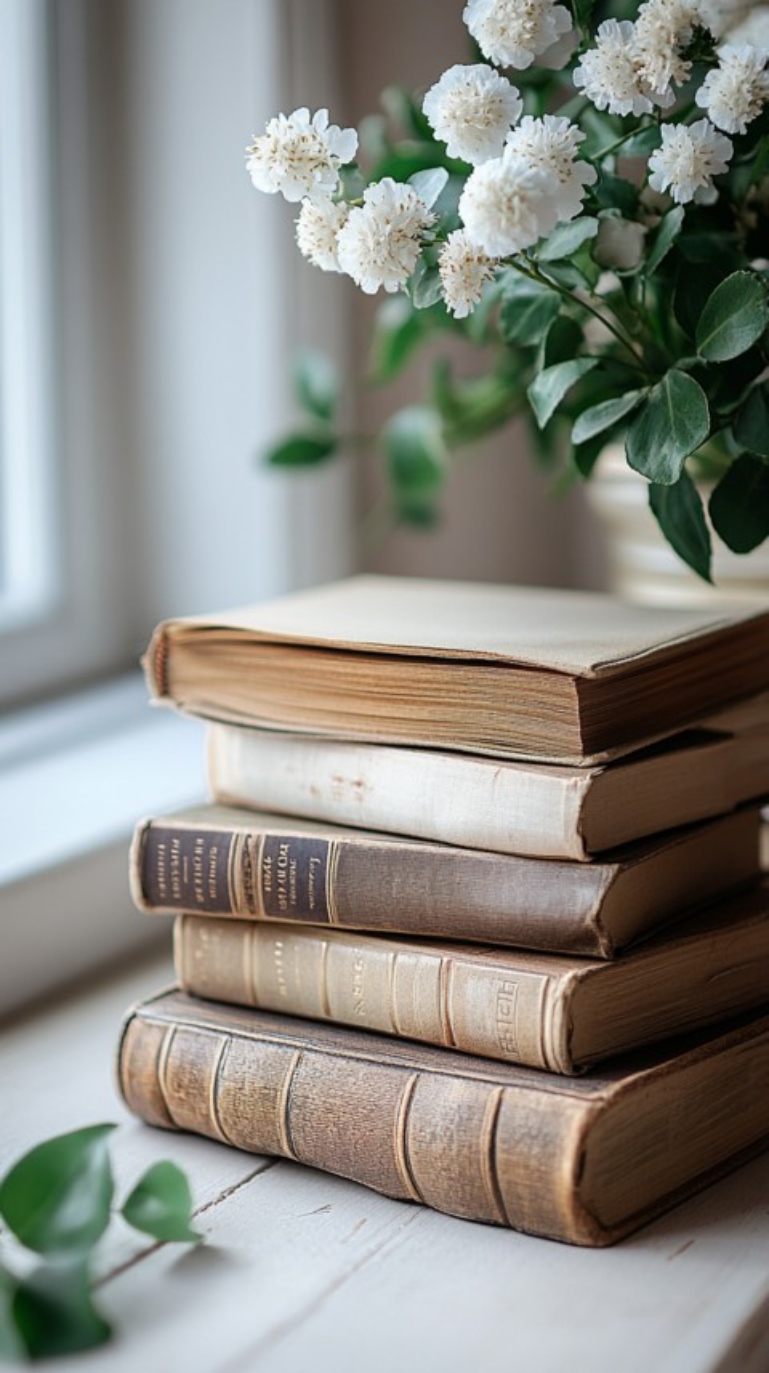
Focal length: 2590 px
[request] Between the book spine at 369,1123 and the white flower at 383,236, which object is physically bigger?
[reply] the book spine
[request] What gripper opening do I need for the book spine at 369,1123?
[reply] 4.2 centimetres
[request] From the image, estimate how long the brown leather book at 434,878 really is.
[reply] 22.6 centimetres
